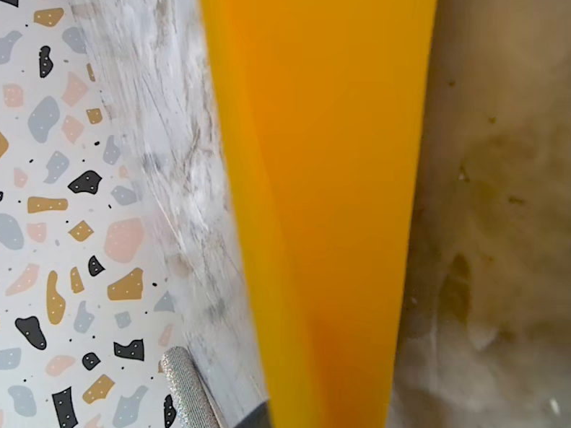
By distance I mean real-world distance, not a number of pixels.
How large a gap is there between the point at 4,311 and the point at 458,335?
2.298ft

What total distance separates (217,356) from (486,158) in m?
0.40

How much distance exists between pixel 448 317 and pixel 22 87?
732mm

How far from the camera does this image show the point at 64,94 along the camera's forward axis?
0.71 m

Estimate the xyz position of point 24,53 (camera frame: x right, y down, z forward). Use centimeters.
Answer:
(-36.2, -21.2, 69.9)

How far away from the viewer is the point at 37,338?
0.68 metres

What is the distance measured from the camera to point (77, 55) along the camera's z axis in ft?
2.36

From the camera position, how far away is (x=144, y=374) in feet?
2.36

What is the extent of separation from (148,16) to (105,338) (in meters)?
0.53

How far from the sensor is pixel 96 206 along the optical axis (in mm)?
715

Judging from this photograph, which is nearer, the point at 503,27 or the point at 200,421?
the point at 503,27

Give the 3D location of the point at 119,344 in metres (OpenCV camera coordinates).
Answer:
(-0.231, 0.172, 0.712)

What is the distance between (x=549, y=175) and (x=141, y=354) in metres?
0.72

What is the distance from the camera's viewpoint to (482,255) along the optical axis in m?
0.10

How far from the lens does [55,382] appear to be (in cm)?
68.6

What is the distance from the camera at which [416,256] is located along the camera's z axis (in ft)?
0.38

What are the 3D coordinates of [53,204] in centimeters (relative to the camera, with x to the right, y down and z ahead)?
(-31.9, -1.3, 69.8)

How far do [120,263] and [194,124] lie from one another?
503 millimetres

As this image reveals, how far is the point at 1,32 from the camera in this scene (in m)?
0.69
